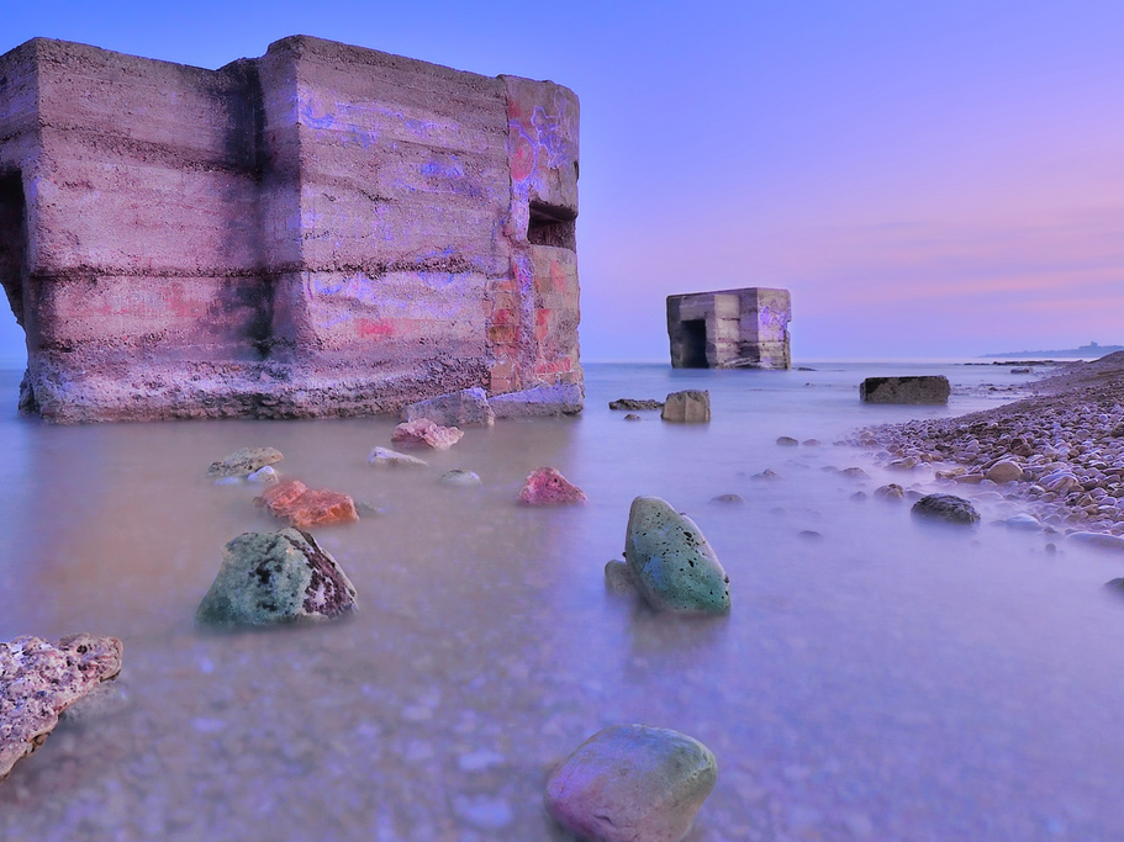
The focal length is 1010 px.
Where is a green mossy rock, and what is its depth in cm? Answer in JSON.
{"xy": [275, 582], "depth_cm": 206.5}
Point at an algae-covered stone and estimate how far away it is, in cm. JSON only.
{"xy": [632, 788], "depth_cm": 129.7}
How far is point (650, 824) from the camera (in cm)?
127.9
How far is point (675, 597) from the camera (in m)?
2.19
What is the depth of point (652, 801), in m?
1.29
